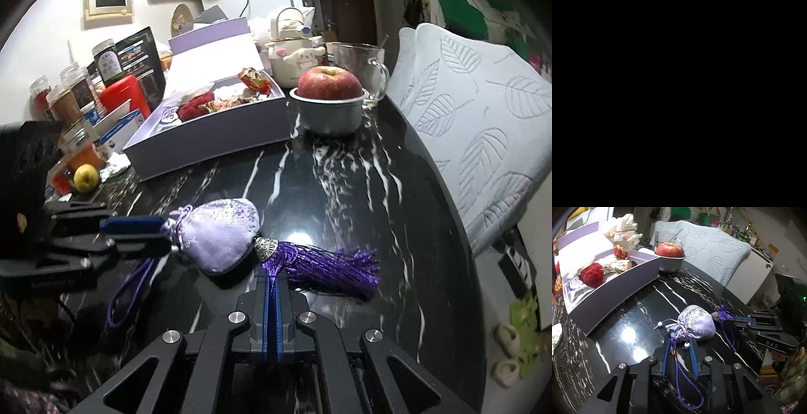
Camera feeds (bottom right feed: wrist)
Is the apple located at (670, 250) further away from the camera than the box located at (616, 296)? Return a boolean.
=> True
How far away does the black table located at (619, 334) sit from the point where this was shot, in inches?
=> That's 5.1 inches.
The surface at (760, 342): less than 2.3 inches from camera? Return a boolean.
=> False
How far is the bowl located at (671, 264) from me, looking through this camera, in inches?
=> 9.1 inches from the camera.
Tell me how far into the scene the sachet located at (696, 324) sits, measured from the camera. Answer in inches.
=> It's about 5.1 inches away.
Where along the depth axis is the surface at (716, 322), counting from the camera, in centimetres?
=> Roughly 18.6 centimetres from the viewpoint.
